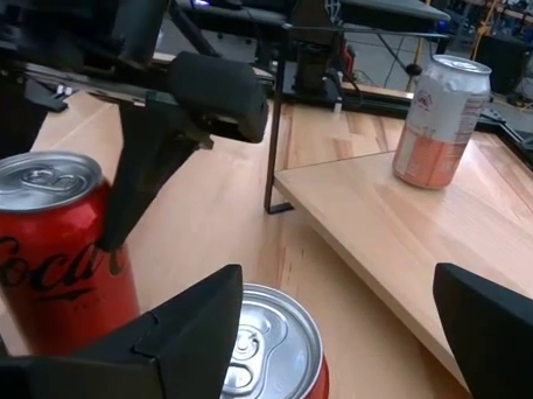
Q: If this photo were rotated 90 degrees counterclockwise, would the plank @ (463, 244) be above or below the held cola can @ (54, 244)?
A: above
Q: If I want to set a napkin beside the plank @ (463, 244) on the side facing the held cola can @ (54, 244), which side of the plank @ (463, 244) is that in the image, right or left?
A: left
